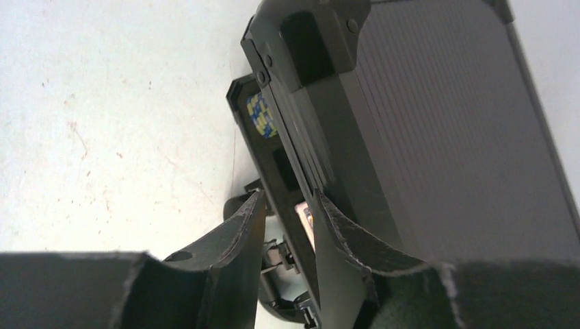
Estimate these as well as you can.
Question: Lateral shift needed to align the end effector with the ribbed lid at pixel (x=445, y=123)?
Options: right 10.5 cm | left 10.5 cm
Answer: right 10.5 cm

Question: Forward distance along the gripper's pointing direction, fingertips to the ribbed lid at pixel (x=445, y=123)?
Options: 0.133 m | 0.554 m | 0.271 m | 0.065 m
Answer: 0.065 m

